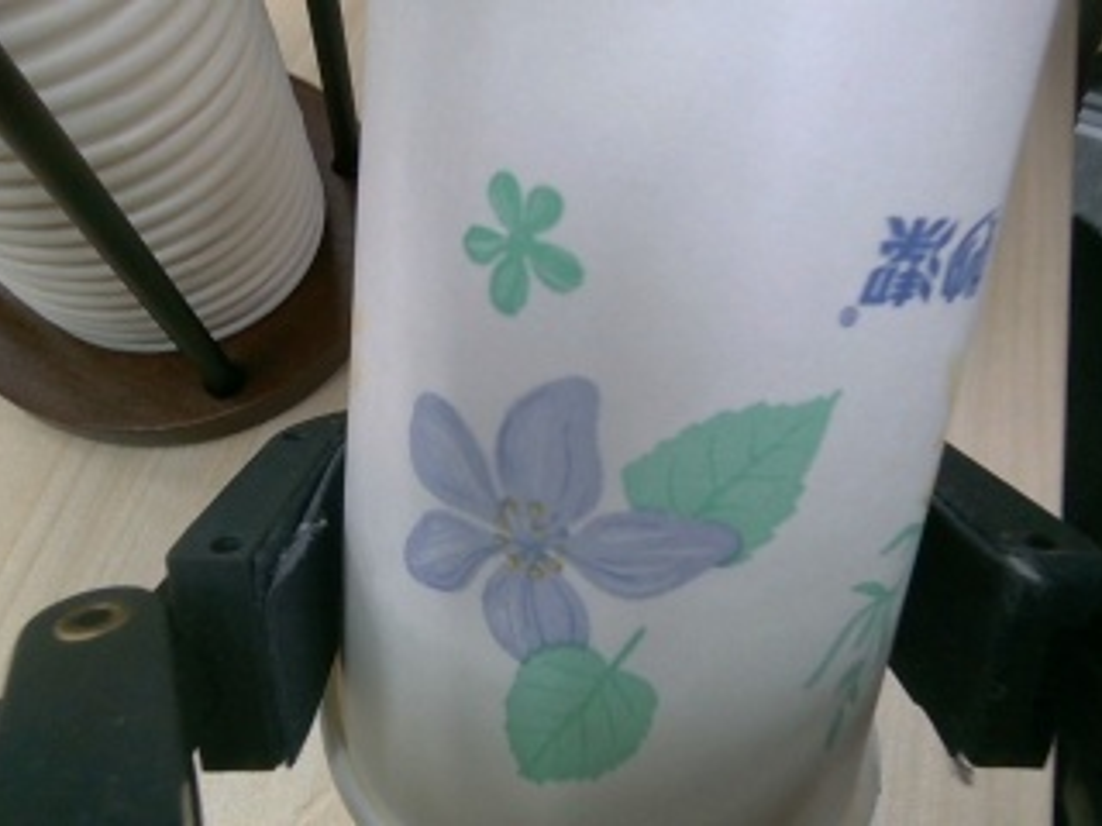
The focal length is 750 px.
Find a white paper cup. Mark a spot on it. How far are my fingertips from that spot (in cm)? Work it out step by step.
Where the fingertips would meet: at (587, 462), depth ≈ 11.4 cm
White paper cup: at (656, 345), depth ≈ 4.6 cm
Forward = object depth - fingertip depth = 4.6 - 11.4 = -6.8 cm
Right of the fingertips ≈ -0.1 cm
Down from the fingertips ≈ -1.2 cm
Straight-line distance = √(forward² + right² + down²) = √((-6.8)² + (-0.1)² + (-1.2)²) = 6.9 cm
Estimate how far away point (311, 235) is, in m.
0.17
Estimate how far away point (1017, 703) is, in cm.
6.1
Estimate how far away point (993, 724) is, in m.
0.06
